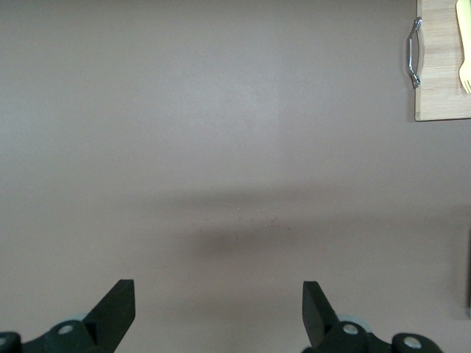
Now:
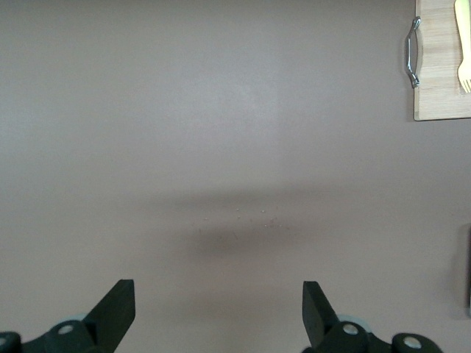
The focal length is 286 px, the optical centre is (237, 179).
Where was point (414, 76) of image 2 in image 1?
[415, 76]
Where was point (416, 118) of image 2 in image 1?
[417, 118]
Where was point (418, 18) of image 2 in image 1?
[419, 18]
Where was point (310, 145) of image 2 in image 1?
[311, 146]
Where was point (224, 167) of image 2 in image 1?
[225, 167]
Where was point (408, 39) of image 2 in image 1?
[410, 39]
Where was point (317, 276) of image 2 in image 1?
[317, 276]
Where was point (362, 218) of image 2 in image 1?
[363, 218]
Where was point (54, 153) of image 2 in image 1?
[55, 152]
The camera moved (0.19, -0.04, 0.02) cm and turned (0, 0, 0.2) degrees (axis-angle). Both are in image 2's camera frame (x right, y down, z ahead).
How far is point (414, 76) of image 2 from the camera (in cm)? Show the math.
In image 1: (415, 76)
Lens distortion: small
With the camera's turn undone = (415, 76) rotated by (0, 0, -0.2) degrees = (415, 75)
Disparity in x = 415 - 414 = 1 px, too small to triangulate
Estimated depth ≈ 50.9 cm
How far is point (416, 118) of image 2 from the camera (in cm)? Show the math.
In image 1: (417, 118)
Lens distortion: small
With the camera's turn undone = (417, 118) rotated by (0, 0, -0.2) degrees = (417, 117)
Disparity in x = 417 - 416 = 1 px, too small to triangulate
Estimated depth ≈ 52.1 cm
